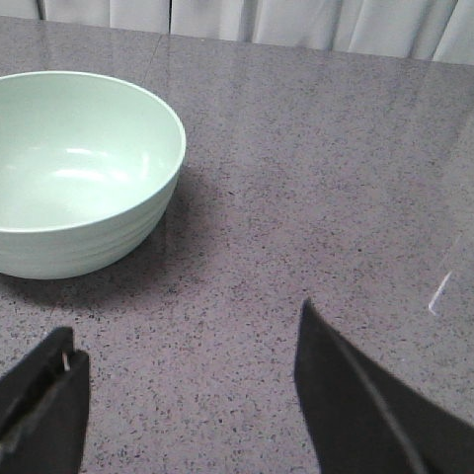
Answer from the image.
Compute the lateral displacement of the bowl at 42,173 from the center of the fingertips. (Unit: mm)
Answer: 129 mm to the left.
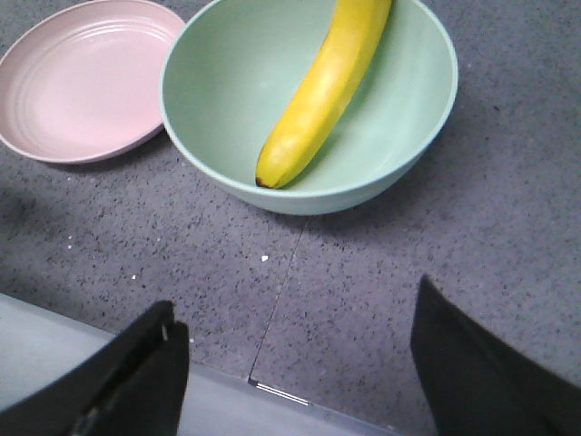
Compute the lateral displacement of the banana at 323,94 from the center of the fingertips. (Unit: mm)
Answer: 22 mm to the right.
